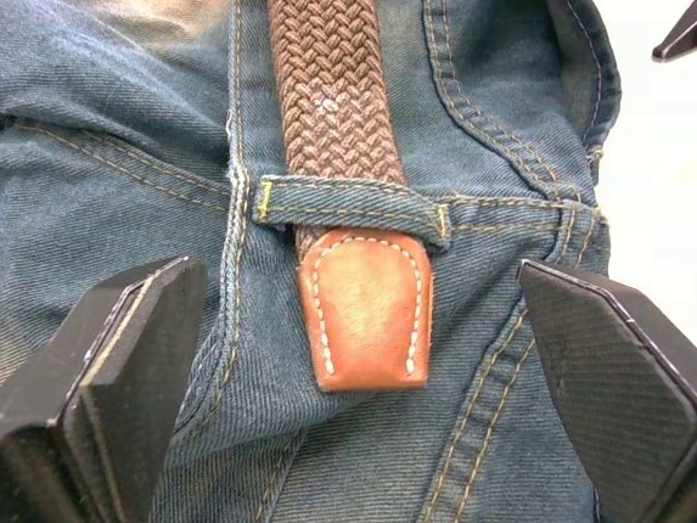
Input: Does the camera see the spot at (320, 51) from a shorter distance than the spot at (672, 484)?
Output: No.
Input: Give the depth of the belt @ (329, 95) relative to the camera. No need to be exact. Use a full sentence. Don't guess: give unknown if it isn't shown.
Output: The belt @ (329, 95) sits 134 millimeters from the camera.
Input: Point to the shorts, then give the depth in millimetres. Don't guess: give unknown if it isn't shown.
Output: (96, 118), 127 millimeters
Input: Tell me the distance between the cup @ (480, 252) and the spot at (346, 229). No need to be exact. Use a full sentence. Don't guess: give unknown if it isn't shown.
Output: unknown
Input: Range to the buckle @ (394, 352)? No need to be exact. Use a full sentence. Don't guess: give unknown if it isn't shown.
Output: unknown
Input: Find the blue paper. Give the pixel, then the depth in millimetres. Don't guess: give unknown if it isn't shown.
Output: unknown
